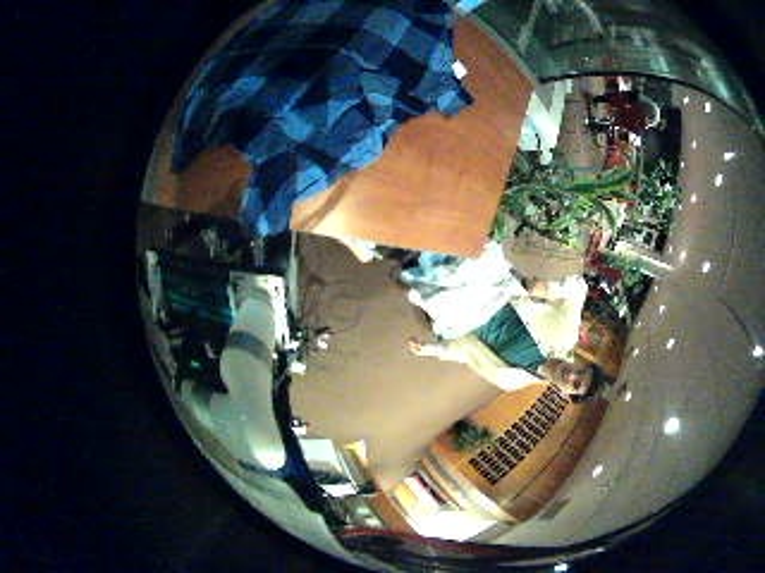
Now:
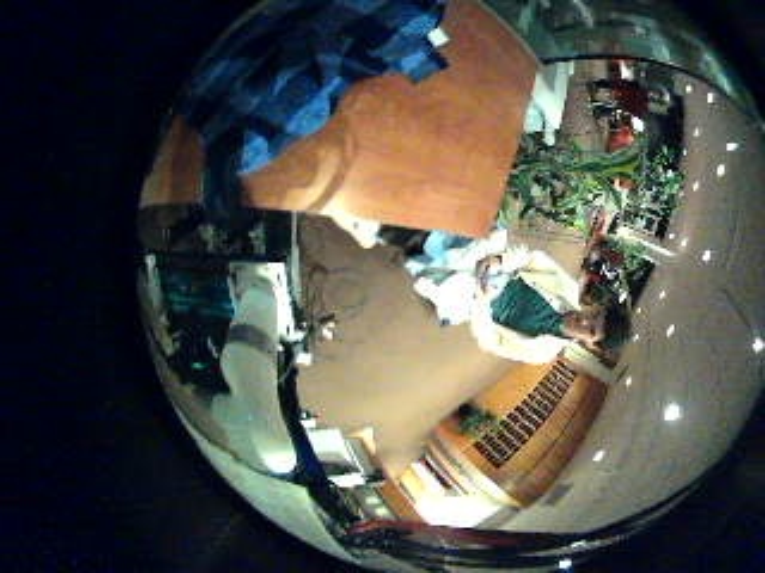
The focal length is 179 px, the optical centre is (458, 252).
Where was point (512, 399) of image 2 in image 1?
[510, 416]
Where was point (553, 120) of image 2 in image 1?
[549, 139]
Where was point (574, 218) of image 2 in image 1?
[569, 237]
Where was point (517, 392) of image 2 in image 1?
[515, 409]
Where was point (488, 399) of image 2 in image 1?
[485, 416]
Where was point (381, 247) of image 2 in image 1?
[378, 261]
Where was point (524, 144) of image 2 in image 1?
[519, 164]
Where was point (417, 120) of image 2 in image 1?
[413, 144]
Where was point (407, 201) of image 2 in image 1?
[402, 222]
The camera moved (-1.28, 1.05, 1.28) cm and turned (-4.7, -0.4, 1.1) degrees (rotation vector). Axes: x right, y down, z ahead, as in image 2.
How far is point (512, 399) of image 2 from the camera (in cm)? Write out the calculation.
Same point in image 1: (510, 416)
Lens distortion: too large to triangulate
Depth by eye ≈ 343.7 cm
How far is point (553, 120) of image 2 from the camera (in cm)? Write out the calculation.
Same point in image 1: (549, 139)
Lens distortion: too large to triangulate
Depth by eye ≈ 88.8 cm
